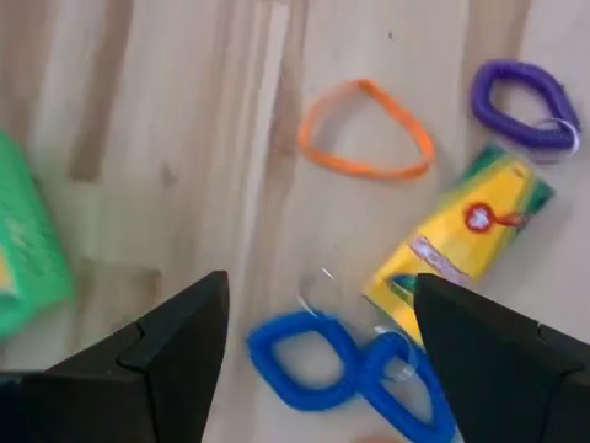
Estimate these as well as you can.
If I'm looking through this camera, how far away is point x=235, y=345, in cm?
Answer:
About 20.3 centimetres
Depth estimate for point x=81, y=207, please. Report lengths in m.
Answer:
About 0.212 metres
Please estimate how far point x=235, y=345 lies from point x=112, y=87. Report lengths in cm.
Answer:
About 15.6 centimetres
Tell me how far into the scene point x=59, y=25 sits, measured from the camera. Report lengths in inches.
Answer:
About 8.8 inches
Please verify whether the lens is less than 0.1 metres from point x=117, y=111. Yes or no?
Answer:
No
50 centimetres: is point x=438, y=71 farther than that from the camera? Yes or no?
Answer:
No
